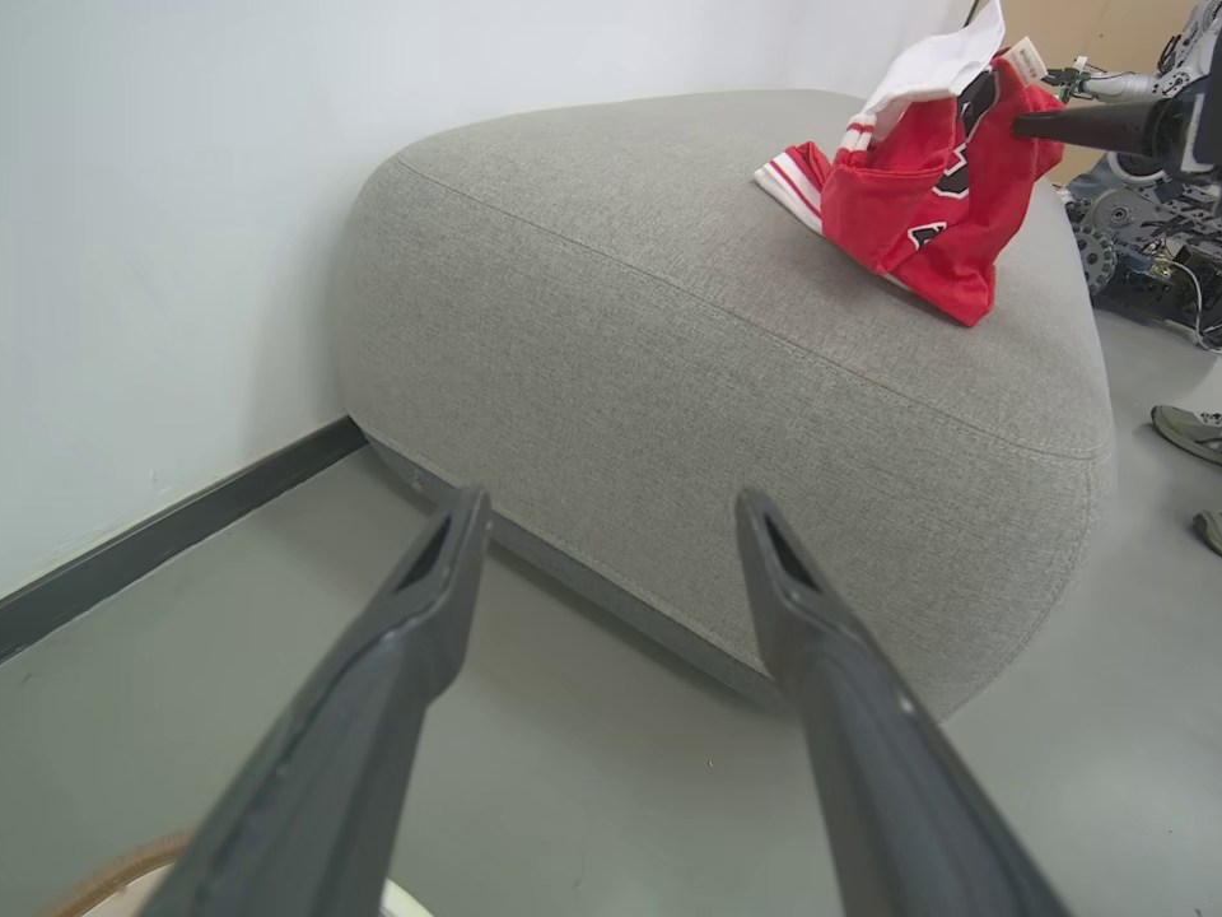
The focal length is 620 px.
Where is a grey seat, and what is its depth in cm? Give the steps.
Location: (679, 293)
Edge pixels: (354, 202), (1097, 527)
Size in pixels = sqrt((1097 - 354)^2 + (527 - 202)^2) = 811 px
Physical size: about 50.1 cm
Distance from the camera = focal length * physical size / size in pixels = 620 * 50.1 / 811 = 38.3 cm
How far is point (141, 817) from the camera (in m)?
0.355
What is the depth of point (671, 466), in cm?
37.5
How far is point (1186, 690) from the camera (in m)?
0.644
